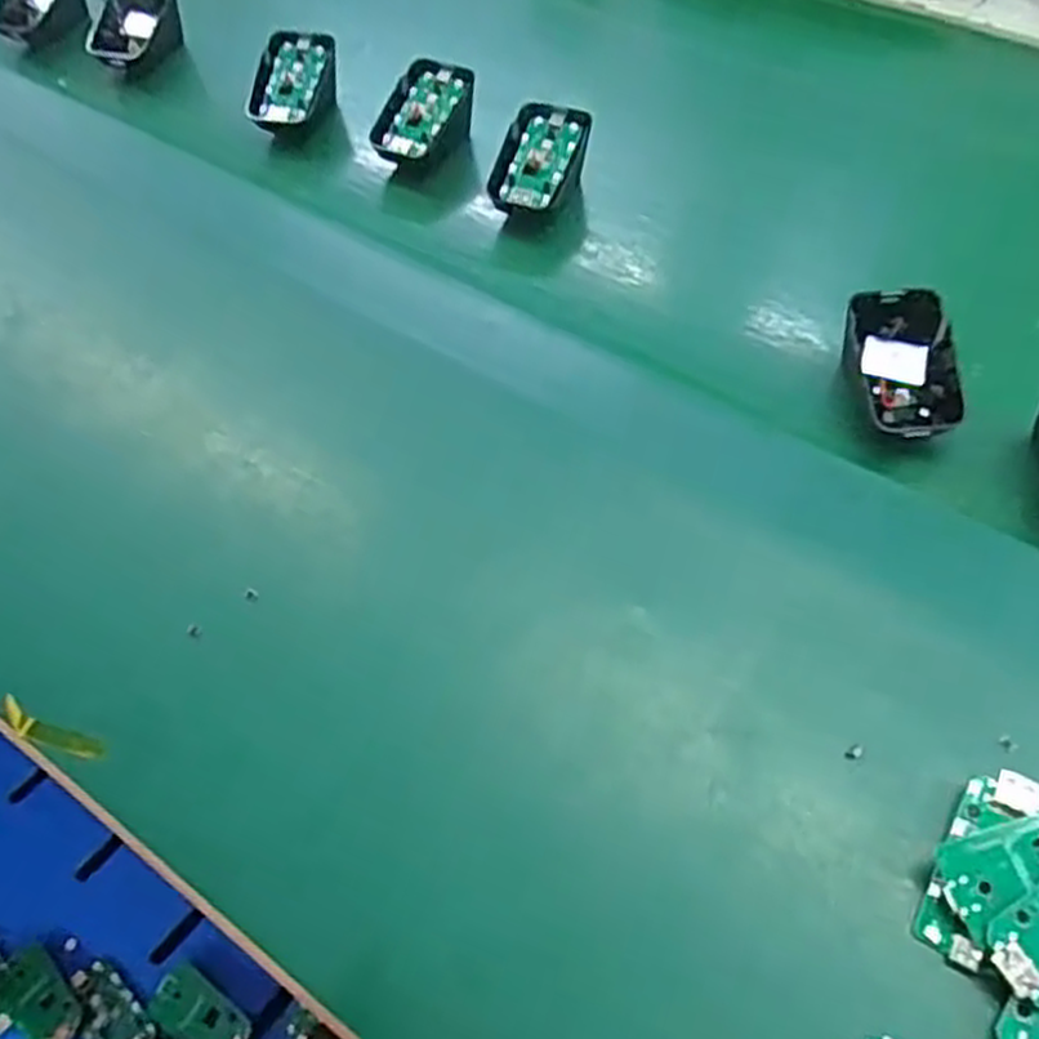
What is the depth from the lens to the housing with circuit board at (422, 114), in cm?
56.1
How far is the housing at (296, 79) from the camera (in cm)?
58.6
